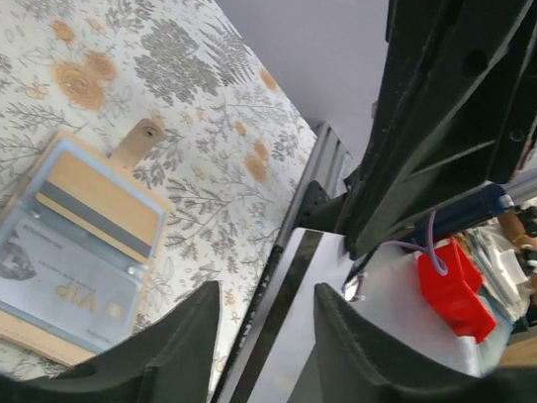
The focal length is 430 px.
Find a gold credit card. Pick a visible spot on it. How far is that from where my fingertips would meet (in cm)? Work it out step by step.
Where the fingertips would meet: pixel (267, 287), depth ≈ 14.9 cm
Gold credit card: pixel (80, 194), depth ≈ 29.1 cm
Forward = object depth - fingertip depth = 29.1 - 14.9 = 14.2 cm
Right of the fingertips ≈ -13.0 cm
Down from the fingertips ≈ -4.6 cm
Total distance = √(forward² + right² + down²) = √(14.2² + (-13.0)² + (-4.6)²) = 19.8 cm
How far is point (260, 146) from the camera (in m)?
0.55
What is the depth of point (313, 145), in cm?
68.7
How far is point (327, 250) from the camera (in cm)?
15.0
